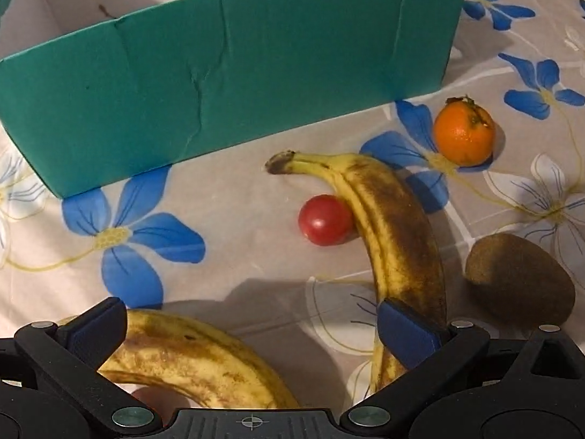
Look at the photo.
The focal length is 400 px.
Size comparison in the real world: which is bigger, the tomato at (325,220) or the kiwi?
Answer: kiwi
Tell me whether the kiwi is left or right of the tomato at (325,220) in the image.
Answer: right
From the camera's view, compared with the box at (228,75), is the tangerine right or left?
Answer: right
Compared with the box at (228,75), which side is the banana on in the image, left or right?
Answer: right
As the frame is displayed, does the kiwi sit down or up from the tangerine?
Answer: down
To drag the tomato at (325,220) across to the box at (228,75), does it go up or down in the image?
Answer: up
